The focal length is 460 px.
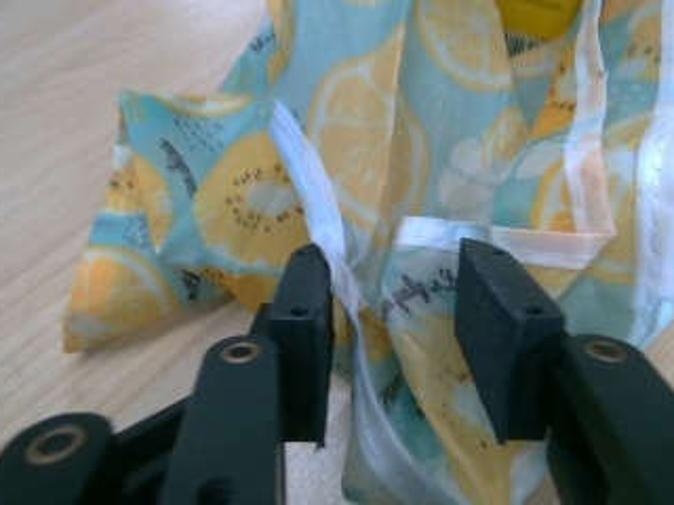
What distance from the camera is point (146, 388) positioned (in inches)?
5.74

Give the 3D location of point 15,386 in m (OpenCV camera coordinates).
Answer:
(-0.106, 0.044, 0.154)

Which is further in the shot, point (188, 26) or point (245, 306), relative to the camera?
point (188, 26)

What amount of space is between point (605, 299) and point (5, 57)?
0.312m

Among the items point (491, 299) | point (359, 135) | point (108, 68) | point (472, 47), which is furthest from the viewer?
point (108, 68)

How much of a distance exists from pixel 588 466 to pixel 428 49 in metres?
0.108

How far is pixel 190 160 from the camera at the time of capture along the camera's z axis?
140 mm

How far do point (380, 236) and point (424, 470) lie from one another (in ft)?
0.155

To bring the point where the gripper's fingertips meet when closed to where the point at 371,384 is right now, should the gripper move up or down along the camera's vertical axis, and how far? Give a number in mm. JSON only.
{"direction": "down", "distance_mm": 20}

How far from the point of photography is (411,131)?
128 millimetres

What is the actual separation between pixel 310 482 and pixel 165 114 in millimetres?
115

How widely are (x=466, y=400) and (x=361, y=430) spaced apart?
22mm

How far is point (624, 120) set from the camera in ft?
0.430

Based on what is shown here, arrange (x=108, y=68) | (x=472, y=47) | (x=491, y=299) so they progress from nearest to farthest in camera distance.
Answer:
(x=491, y=299), (x=472, y=47), (x=108, y=68)

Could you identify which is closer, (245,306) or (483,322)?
(483,322)

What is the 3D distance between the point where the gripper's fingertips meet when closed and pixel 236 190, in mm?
49

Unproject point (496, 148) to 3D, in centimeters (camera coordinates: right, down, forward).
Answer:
(4.9, -3.2, 13.8)

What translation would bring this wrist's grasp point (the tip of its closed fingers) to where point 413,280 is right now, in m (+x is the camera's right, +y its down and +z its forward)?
(0.004, -0.001, -0.012)

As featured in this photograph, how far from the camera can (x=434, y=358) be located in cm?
9.5

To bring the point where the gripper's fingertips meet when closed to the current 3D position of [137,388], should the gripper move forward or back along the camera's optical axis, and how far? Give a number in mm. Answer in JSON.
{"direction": "forward", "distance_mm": 33}

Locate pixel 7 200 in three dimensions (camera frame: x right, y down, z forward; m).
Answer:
(-0.141, -0.022, 0.199)

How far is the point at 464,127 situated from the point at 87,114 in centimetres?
18.1

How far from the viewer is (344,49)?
113mm

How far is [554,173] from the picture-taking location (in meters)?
0.131

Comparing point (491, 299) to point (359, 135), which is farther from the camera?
point (359, 135)

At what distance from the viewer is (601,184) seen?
122 mm

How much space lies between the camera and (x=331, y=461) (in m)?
0.126
